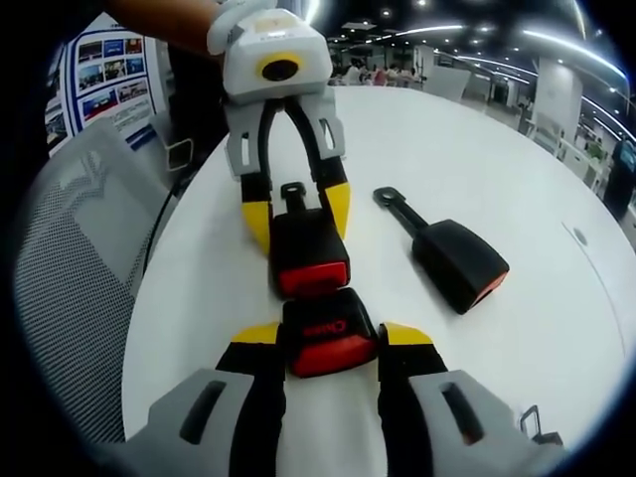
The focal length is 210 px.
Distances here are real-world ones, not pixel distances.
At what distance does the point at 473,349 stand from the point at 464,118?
0.809 metres

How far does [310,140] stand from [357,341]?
0.151 metres

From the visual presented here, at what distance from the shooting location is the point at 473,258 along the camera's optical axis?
11.8 cm

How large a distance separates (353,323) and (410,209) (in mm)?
134

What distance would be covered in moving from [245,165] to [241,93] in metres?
0.058

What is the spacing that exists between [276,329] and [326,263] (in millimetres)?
50

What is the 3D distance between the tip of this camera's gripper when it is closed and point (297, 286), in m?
0.035

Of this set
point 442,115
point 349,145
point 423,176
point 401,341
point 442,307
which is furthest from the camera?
point 442,115

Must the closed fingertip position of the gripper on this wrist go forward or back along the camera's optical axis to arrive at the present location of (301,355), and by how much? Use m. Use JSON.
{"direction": "back", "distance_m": 0.031}

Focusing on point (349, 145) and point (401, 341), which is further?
point (349, 145)

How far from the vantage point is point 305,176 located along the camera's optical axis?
0.874 ft

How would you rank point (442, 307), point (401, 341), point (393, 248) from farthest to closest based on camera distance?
point (393, 248) > point (442, 307) > point (401, 341)

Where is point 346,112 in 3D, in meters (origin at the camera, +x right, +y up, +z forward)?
(0.065, 0.356, 0.541)

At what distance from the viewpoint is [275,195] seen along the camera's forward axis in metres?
0.237

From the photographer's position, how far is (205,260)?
0.555 ft

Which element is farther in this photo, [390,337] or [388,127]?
[388,127]

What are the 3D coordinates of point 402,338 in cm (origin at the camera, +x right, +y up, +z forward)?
(3.7, -4.9, 8.5)

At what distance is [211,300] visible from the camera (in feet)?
0.458

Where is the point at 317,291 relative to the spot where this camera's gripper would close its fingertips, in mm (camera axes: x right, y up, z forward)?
(-8, 25, 6)

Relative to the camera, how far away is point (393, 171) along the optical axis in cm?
26.8

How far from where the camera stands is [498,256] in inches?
4.50

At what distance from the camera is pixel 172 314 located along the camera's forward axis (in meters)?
0.128

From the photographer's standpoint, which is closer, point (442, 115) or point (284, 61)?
point (284, 61)

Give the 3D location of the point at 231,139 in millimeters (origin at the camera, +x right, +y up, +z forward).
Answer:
(-75, 76, 145)

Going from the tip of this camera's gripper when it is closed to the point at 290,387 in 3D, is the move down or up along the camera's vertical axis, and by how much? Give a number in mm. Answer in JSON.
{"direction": "down", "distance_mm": 26}

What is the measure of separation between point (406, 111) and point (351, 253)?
61.3 centimetres

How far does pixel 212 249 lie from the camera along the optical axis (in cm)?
17.9
